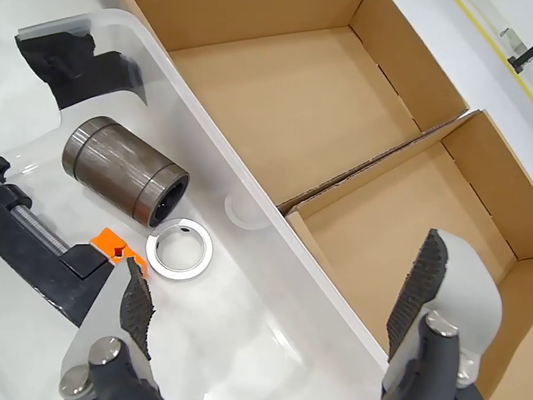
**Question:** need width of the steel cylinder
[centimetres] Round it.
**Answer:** Around 5 cm across.

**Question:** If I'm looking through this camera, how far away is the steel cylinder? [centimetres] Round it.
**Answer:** The camera is 19 cm from the steel cylinder.

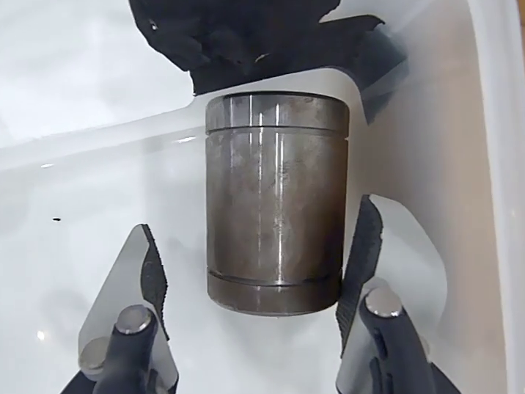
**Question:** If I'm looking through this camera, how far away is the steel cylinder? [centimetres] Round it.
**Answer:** The camera is 11 cm from the steel cylinder.

